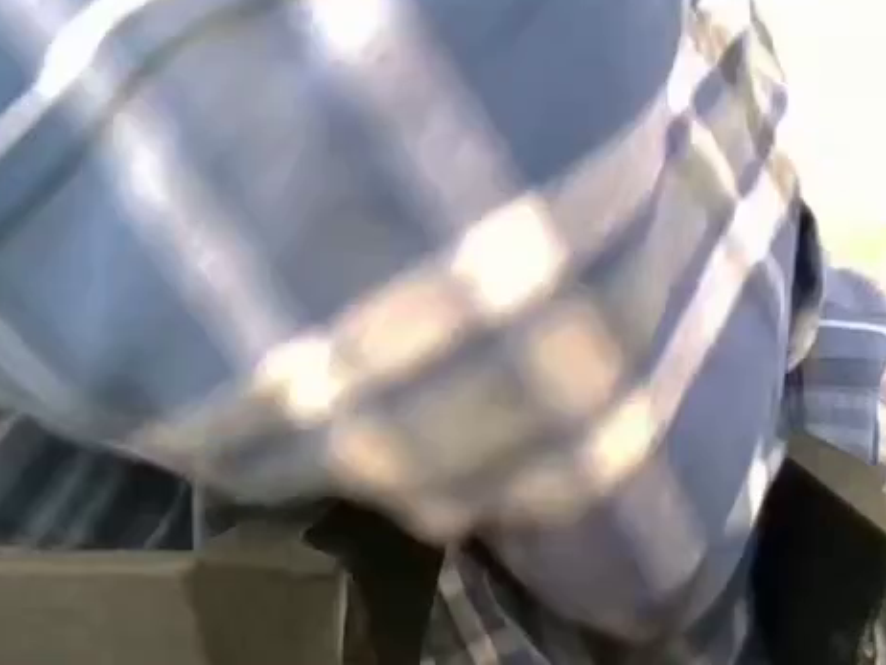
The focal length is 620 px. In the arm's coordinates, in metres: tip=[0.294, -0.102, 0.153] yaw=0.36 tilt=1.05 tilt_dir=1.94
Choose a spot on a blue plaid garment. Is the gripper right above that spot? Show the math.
Blue plaid garment: pixel (355, 232)
Spot straight below the gripper: (579, 429)
Error right in the picture ≈ -0.025 m
Error up in the picture ≈ -0.014 m, after correcting for the viewing angle (in raw pixels, the point is above the landing spot)
Picture right, in the arm's axes = (cos(yaw), sin(yaw)) = (cos(0.36), sin(0.36)) = (0.936, 0.352)
Picture up, in the arm's axes = (-sin(yaw), cos(yaw)) = (-0.352, 0.936)
Move = error right × picture right + error up × picture up = -0.025 × (0.936, 0.352) + (-0.014) × (-0.352, 0.936) = (-0.018, -0.022) m
Goal = tip + move = (0.294, -0.102) + (-0.018, -0.022) = (0.276, -0.124) m
Length of the move = √((-0.018)² + (-0.022)²) = 0.028 m
Lined up (within 0.02 m)? 0.028 ≥ 0.02, so no
